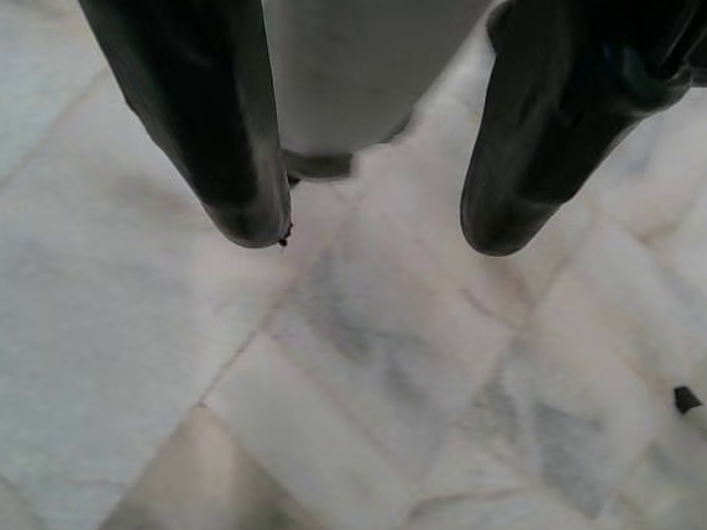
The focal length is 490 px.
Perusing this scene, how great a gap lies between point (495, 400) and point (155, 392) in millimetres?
426

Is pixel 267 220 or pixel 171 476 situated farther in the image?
pixel 171 476

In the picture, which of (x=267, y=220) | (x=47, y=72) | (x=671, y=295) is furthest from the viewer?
(x=671, y=295)

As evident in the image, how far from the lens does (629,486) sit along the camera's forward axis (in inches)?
27.59

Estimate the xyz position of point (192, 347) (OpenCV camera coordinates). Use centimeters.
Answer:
(-19.0, 9.8, 58.0)

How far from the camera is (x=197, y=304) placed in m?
0.580

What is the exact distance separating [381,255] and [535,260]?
211mm

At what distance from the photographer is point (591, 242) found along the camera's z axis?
2.178ft

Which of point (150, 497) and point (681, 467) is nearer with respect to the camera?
point (150, 497)

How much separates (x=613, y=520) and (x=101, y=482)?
2.307 ft

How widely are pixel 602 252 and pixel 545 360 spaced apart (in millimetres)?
171

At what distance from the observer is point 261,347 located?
1.940 ft

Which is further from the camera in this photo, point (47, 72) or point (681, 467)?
point (681, 467)

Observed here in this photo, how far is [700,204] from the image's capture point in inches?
28.06

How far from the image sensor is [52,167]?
0.555 metres

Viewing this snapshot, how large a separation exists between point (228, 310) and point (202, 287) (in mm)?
41

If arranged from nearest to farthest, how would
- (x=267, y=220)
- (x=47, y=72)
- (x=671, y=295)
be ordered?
(x=267, y=220)
(x=47, y=72)
(x=671, y=295)

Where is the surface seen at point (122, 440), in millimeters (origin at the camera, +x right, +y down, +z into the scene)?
(-269, 205, 570)

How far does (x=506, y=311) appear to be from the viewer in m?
0.638

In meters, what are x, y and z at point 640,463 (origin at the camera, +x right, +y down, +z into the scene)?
(0.428, 0.297, 0.703)

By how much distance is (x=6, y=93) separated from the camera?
54.7 cm

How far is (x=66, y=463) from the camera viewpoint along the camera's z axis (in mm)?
561

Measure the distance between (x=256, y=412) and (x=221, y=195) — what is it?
1.832ft
